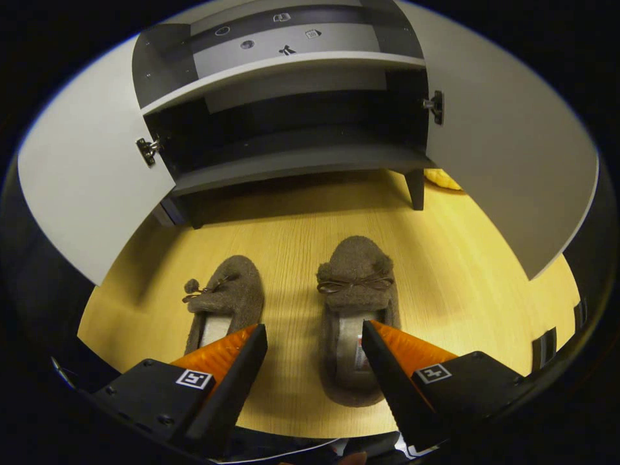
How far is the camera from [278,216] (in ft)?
1.335

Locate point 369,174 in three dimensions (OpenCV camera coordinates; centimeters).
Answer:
(14.5, -16.1, 47.5)

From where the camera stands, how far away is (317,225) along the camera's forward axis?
373 millimetres

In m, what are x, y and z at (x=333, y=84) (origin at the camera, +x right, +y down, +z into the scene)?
(0.057, -0.398, 0.368)

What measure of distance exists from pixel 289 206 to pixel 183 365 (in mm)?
375

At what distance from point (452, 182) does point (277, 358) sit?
502 mm

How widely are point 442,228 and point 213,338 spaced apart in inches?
16.60

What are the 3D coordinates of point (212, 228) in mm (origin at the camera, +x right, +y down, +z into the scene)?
(-205, -9, 403)

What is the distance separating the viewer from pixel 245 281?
0.247 metres

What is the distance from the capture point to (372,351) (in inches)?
4.44

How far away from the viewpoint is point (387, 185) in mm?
438

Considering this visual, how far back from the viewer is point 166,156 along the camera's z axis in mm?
292

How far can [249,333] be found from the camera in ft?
0.420

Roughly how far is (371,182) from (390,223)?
0.148 meters

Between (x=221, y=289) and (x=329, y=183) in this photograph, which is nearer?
(x=221, y=289)

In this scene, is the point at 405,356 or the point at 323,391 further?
the point at 323,391

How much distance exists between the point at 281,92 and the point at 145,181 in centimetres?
37.2

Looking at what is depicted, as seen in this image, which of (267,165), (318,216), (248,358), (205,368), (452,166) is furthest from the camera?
(318,216)

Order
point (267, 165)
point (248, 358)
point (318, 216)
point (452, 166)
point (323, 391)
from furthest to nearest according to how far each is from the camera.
point (318, 216)
point (267, 165)
point (452, 166)
point (323, 391)
point (248, 358)

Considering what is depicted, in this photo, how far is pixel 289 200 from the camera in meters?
0.438

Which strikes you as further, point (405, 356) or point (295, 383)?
point (295, 383)

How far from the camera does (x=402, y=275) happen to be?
10.97 inches

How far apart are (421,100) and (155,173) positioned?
44.8 centimetres
